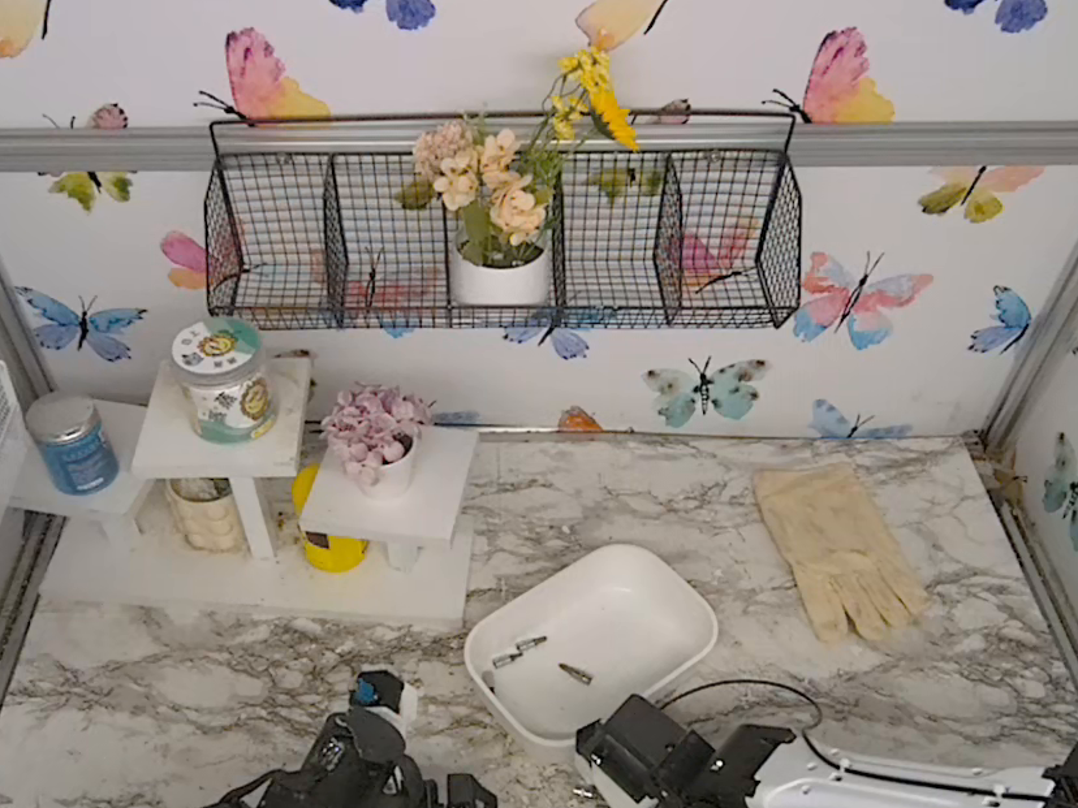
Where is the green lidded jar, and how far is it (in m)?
(229, 396), 0.866 m
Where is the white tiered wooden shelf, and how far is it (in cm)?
(270, 527), 107.0 cm
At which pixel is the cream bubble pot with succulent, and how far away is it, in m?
(205, 505), 1.047 m
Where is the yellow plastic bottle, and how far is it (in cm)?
(331, 554), 105.5 cm
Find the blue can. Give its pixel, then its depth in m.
(78, 457), 0.922 m
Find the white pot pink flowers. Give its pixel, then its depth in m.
(374, 430), 0.886 m
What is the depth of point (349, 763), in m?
0.621
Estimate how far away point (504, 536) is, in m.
1.142
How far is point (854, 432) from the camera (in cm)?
125.3
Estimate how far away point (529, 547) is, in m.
1.129
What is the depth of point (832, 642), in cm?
104.3
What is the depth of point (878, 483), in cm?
119.2
